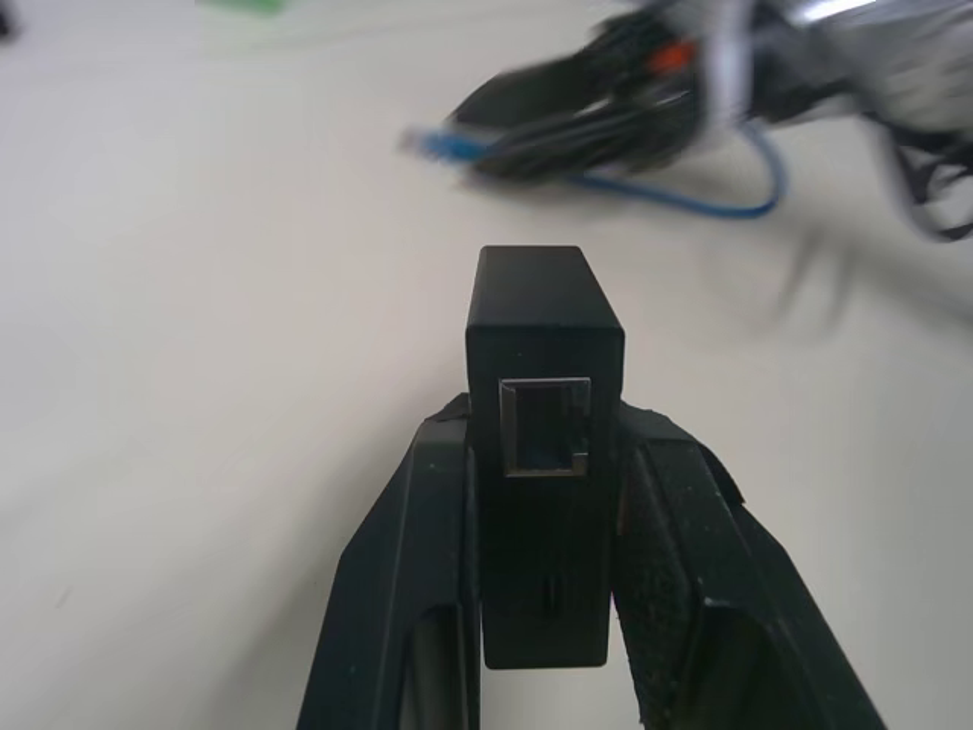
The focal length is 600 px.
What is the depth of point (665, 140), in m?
0.24
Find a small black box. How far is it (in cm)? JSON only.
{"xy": [546, 399], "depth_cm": 7.8}
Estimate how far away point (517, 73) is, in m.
0.28
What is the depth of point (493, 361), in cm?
7.8
